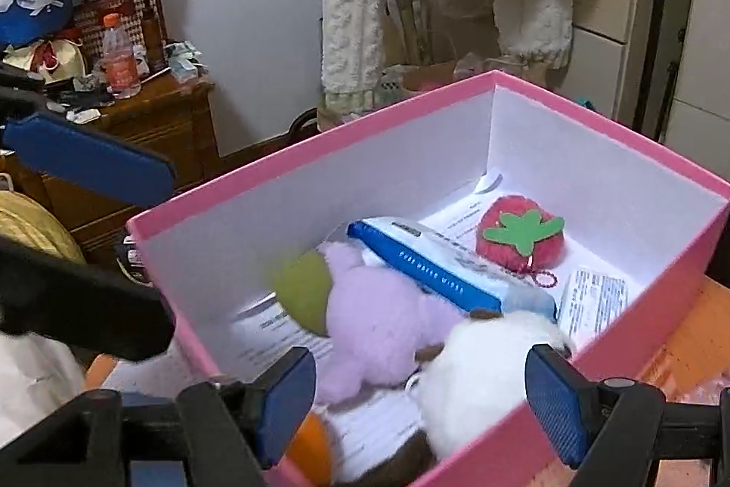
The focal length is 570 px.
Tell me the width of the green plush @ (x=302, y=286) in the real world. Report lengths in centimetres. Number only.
3.3

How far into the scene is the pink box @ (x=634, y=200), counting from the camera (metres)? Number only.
0.363

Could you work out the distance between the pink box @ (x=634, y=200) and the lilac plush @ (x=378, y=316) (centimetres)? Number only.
18.8

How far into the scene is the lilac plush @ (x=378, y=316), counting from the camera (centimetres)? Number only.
31.9

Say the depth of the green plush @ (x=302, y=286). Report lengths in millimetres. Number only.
342

